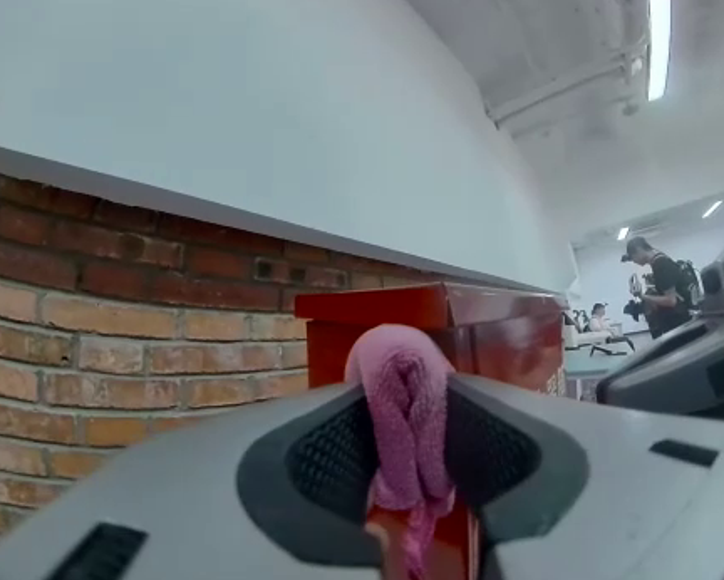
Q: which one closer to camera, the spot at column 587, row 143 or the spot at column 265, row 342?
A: The spot at column 265, row 342.
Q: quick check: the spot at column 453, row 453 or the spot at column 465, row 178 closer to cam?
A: The spot at column 453, row 453.
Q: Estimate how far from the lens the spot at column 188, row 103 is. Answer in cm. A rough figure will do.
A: Around 29 centimetres.
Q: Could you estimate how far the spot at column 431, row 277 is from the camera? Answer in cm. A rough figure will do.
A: Around 88 centimetres.
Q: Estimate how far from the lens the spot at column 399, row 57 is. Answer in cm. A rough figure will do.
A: Around 73 centimetres.
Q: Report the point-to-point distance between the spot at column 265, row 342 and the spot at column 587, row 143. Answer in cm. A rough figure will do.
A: Around 322 centimetres.
